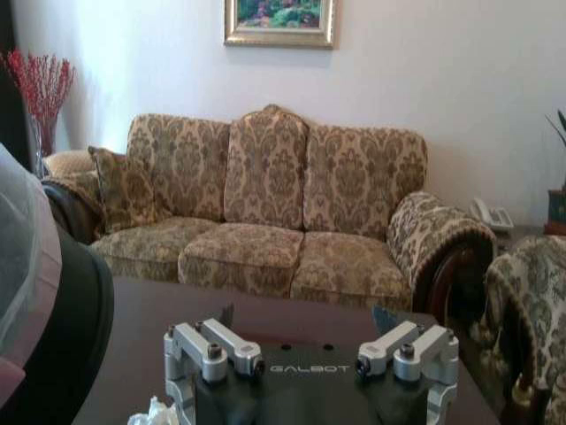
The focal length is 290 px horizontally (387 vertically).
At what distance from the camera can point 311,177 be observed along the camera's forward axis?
1.87m

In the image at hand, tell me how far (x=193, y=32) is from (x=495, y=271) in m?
2.21

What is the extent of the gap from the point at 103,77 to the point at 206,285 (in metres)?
1.83

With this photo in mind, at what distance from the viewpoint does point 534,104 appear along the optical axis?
1.90m

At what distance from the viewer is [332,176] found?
1.83m

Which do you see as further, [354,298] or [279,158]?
[279,158]

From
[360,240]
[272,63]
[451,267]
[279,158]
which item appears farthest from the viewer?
[272,63]

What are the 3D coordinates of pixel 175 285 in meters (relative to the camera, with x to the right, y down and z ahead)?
(-0.383, 0.178, 0.997)

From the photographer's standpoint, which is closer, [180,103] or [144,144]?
[144,144]

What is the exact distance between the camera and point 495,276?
102.8 cm

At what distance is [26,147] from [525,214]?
3974 mm

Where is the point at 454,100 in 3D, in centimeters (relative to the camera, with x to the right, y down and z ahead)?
(116.2, -60.3, 197.2)

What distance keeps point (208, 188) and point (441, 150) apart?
5.392 ft

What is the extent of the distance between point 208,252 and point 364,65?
146.9 centimetres

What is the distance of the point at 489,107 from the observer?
6.384 feet

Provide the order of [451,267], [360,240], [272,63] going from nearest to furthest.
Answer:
[451,267]
[360,240]
[272,63]

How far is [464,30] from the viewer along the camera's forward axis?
1907 millimetres

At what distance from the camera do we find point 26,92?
2.17 m

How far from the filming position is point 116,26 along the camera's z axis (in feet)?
7.37

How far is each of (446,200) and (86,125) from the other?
287.8 cm

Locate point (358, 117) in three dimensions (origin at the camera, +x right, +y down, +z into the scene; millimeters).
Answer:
(527, -542, 2080)

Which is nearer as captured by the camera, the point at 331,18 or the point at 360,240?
the point at 360,240

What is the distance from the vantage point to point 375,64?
2.02 meters
